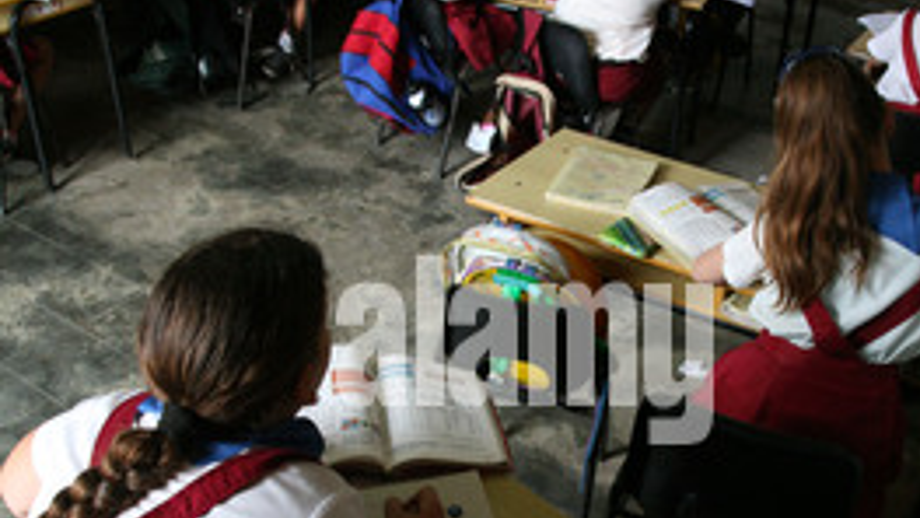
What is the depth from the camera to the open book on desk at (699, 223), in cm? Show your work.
Edges: (627, 215), (754, 215)
Physical span parallel to the image plane ~ 29.2 cm
Span in pixels = 754 - 627 = 127 px
Focal length ~ 1040 px
Depth = focal length * physical span / span in pixels = 1040 * 29.2 / 127 = 239.1 cm
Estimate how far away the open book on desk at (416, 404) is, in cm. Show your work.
Edges: (303, 414), (501, 430)
Physical span parallel to the image plane ~ 32.7 cm
Span in pixels = sqrt((501 - 303)**2 + (430 - 414)**2) = 199 px
Depth = focal length * physical span / span in pixels = 1040 * 32.7 / 199 = 170.9 cm
